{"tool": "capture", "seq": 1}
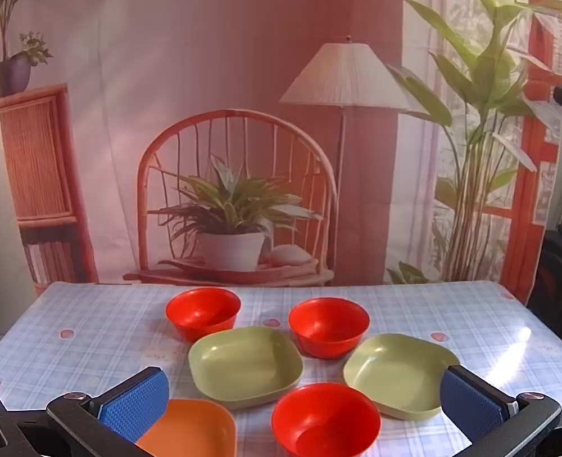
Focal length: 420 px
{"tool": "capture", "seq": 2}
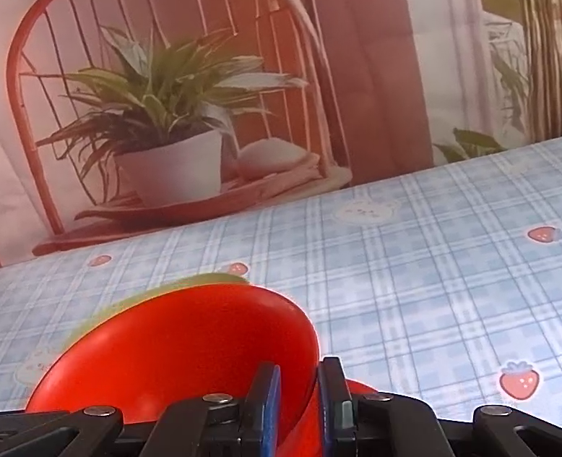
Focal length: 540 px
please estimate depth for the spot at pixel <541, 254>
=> Maybe 384 mm.
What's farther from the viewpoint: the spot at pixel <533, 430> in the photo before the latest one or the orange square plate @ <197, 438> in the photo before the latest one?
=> The more distant is the orange square plate @ <197, 438> in the photo before the latest one.
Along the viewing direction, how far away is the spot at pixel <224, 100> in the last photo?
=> 650 mm, roughly.
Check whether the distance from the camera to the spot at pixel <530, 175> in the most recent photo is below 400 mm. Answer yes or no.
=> No
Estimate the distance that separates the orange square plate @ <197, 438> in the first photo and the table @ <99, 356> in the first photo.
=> My estimate is 241 mm.
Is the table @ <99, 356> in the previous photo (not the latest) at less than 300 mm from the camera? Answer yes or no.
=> No
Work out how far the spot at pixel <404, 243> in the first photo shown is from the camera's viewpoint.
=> I'd say 884 mm.
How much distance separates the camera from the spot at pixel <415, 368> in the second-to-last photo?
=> Roughly 547 mm.
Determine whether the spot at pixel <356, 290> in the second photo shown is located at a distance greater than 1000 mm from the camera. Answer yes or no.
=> No
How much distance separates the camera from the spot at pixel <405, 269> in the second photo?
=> It's roughly 419 mm from the lens.
